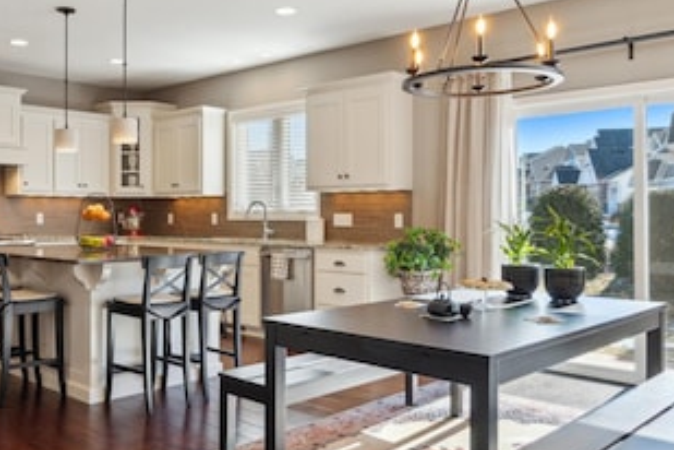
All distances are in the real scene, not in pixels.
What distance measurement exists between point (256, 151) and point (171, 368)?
315cm

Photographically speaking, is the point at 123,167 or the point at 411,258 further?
the point at 123,167

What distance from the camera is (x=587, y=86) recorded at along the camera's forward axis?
209 inches

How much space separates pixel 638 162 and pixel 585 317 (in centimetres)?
244

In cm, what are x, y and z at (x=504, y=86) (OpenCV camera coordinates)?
(122, -105, 556)

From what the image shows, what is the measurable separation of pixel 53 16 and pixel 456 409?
13.4ft

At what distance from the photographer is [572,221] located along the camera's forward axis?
5.50m

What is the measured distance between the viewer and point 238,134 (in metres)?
7.52

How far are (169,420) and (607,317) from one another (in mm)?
2288

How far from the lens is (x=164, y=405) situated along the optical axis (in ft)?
13.7

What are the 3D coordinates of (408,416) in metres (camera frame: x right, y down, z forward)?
(0.38, 1.07, 4.12)

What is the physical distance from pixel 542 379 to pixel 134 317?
2.87 m

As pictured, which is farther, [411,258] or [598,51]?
[598,51]

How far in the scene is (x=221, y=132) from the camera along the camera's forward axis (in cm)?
757

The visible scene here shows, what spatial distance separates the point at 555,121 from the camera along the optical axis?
18.3ft

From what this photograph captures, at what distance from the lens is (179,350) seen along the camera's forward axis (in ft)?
16.0

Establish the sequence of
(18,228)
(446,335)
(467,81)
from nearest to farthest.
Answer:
1. (446,335)
2. (467,81)
3. (18,228)

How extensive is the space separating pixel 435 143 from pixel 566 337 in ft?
11.3

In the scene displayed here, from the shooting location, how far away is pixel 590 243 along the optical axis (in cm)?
509

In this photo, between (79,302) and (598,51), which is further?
(598,51)

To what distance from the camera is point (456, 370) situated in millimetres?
2380

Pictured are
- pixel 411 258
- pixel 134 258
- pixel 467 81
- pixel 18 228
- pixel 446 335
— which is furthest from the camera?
pixel 18 228

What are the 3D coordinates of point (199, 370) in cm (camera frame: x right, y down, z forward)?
(-98, 102, 489)
